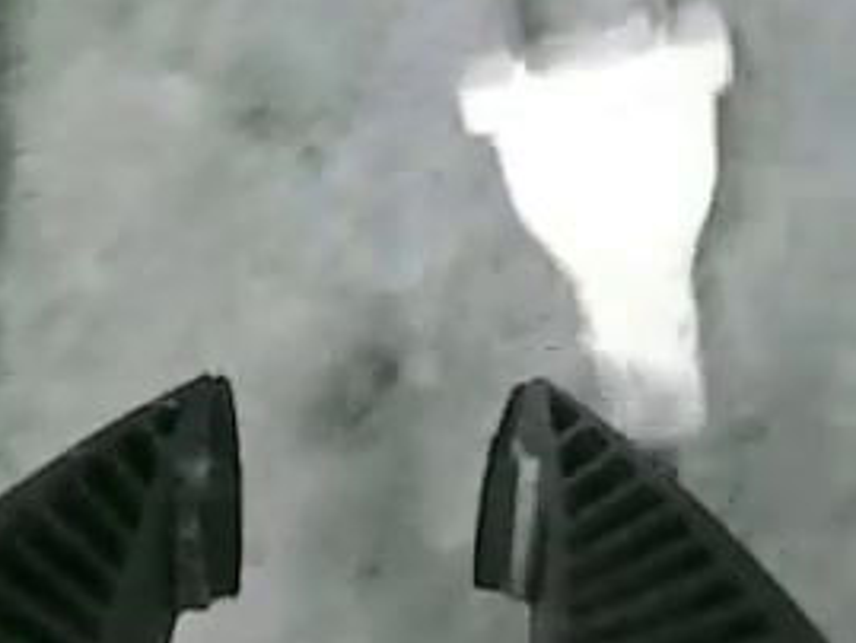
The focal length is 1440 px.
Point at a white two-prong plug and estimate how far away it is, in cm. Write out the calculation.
Position in the image: (599, 119)
Opposite edges: (502, 162), (714, 178)
Span in pixels = √((714 − 502)² + (178 − 162)²) = 213 px
True span ≈ 2.2 cm
Distance = focal length × true span / span in pixels = 1440 × 2.2 / 213 = 14.9 cm
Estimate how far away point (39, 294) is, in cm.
15.5
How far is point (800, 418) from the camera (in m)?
0.166
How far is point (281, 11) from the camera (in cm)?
14.2
